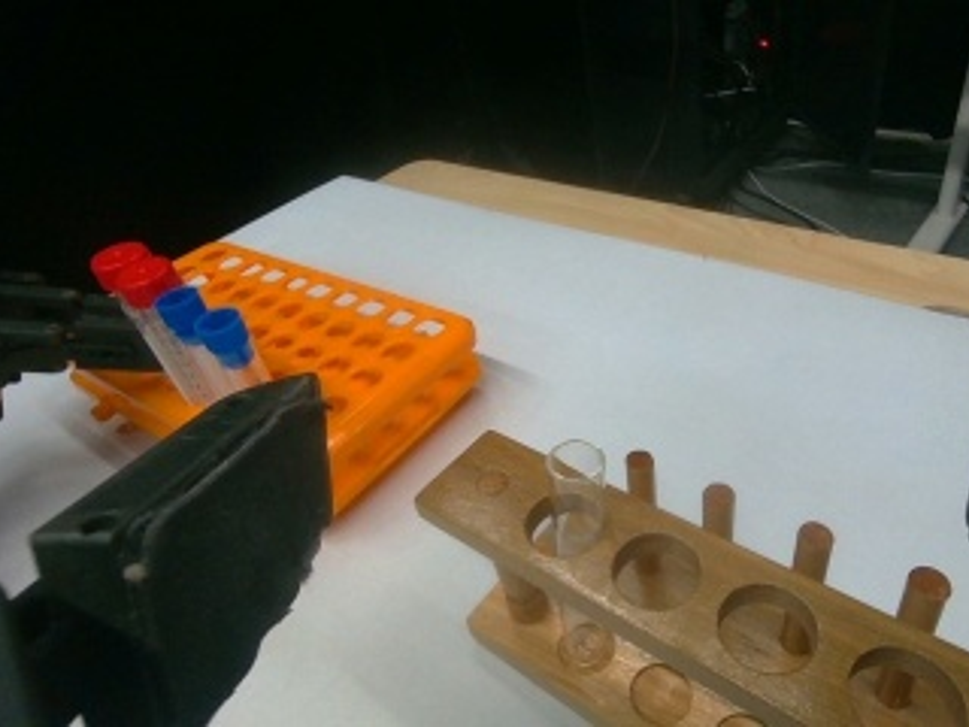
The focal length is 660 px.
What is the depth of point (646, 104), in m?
1.55
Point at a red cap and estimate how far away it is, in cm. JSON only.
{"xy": [128, 249], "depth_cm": 26.6}
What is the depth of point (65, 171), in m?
0.97
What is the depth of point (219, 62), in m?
1.15
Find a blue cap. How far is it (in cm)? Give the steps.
Position in the image: (222, 328)
Edge pixels: (212, 311), (240, 367)
Apparent size = sqrt((240 - 212)^2 + (367 - 311)^2) = 63 px
Actual size: about 2.3 cm
Depth = focal length * actual size / apparent size = 660 * 2.3 / 63 = 24.1 cm
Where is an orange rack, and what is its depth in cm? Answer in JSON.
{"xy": [386, 346], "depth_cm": 32.8}
